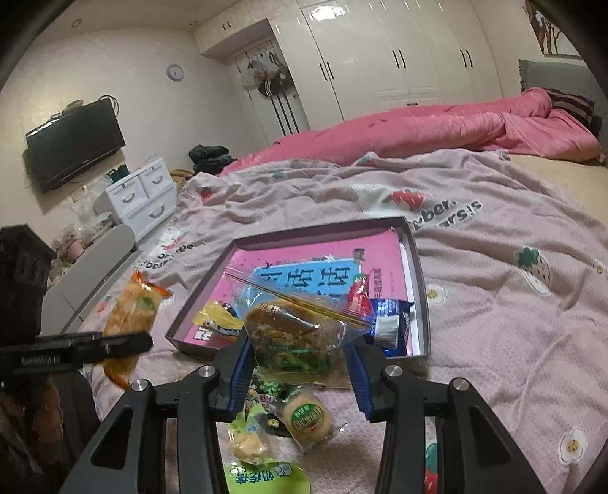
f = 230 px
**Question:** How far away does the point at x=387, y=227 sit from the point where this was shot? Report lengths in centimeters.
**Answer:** approx. 33.1 centimeters

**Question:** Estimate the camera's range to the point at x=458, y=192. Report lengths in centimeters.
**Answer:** approx. 34.4 centimeters

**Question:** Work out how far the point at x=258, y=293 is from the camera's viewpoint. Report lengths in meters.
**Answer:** approx. 0.106 meters

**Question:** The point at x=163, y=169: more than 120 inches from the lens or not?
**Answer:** no

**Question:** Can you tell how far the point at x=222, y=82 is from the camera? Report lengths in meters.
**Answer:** approx. 2.299 meters

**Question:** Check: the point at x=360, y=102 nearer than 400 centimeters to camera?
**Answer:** yes

